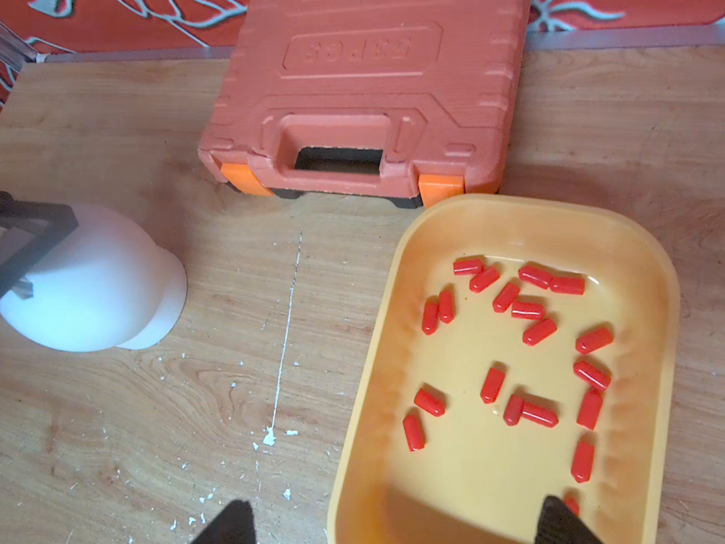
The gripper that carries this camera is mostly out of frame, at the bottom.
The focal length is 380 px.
distance left right from fingers to the yellow tray near (431, 512) (centimeters)?
Answer: Right by 2.4cm
How far must the jaws travel forward to reach the level of the yellow tray near (431, 512) (centimeters)?
Answer: 11.7cm
